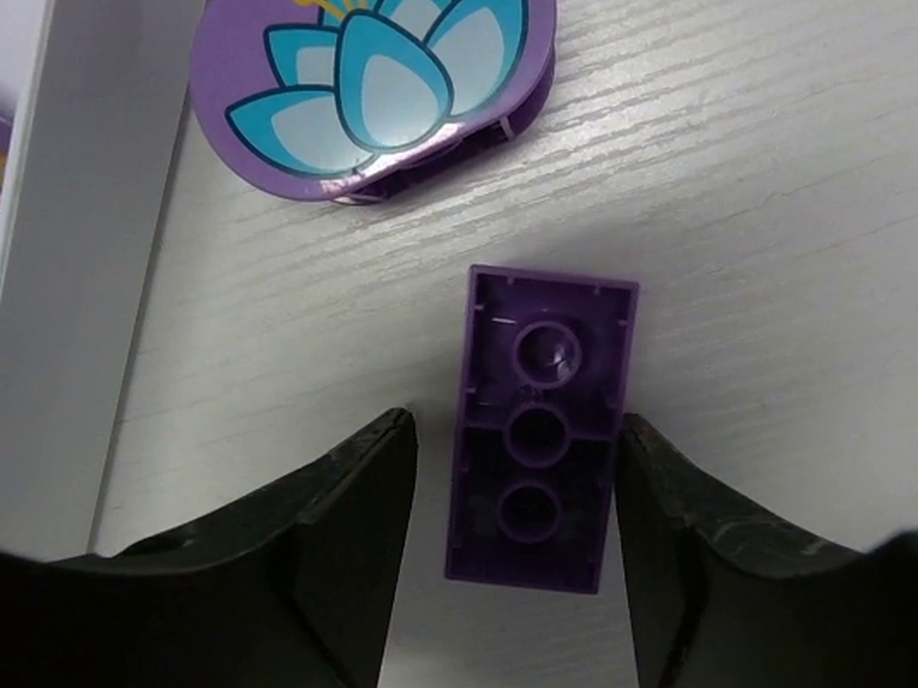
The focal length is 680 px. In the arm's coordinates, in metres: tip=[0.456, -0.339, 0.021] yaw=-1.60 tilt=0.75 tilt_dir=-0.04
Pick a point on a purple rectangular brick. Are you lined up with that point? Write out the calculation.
Purple rectangular brick: at (543, 431)
Spot straight below the gripper: (512, 427)
Offset right in the image ≈ 0.006 m
Offset up in the image ≈ 0.003 m
Image right, in the arm's axes = (cos(yaw), sin(yaw)) = (cos(-1.60), sin(-1.60)) = (-0.029, -1.000)
Image up, in the arm's axes = (-sin(yaw), cos(yaw)) = (1.000, -0.029)
Move = offset right * image right + offset up * image up = 0.006 * (-0.029, -1.000) + 0.003 * (1.000, -0.029) = (0.003, -0.006) m
New position = tip + move = (0.456, -0.339) + (0.003, -0.006) = (0.459, -0.345) m
Distance to move = sqrt(0.003^2 + (-0.006)^2) = 0.007 m
Lined up (within 0.02 m)? 0.007 < 0.02, so yes
